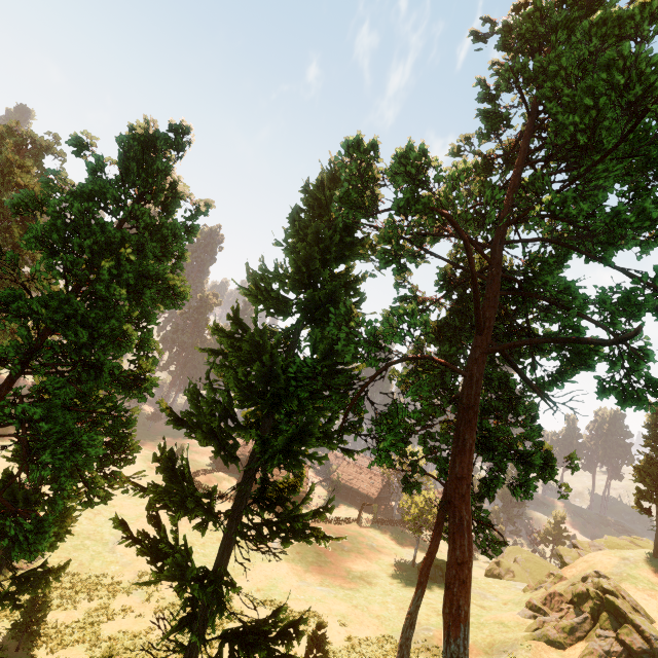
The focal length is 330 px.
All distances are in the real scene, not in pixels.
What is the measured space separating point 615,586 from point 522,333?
26279 millimetres

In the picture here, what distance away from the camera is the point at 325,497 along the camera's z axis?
7638 centimetres

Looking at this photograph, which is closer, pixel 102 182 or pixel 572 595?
pixel 102 182

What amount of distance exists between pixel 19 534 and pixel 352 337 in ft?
36.5

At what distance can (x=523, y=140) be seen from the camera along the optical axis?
1697 centimetres

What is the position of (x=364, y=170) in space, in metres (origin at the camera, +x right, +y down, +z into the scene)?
(1.44, -6.47, 13.39)

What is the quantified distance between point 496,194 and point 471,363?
259 inches

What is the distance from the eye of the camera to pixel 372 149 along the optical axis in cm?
1270

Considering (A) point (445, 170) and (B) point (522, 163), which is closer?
(A) point (445, 170)

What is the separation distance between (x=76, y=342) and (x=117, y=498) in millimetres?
44910

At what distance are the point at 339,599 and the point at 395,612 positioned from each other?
557 centimetres

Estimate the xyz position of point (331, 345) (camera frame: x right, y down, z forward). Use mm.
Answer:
(125, 824, 15977)

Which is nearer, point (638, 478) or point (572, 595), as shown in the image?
point (572, 595)

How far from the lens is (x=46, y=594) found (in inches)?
793

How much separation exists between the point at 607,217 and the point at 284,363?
13.9 meters

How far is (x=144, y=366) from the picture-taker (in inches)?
406

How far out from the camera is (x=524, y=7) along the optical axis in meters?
19.3

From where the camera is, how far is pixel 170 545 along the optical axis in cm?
1546

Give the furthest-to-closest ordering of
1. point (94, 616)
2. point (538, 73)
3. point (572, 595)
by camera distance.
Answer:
point (572, 595), point (94, 616), point (538, 73)

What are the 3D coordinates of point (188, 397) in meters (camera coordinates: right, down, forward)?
(-6.74, 3.28, 15.80)

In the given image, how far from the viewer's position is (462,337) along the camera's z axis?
2030 cm

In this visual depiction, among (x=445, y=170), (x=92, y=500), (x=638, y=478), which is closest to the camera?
(x=92, y=500)

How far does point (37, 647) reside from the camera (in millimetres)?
20047
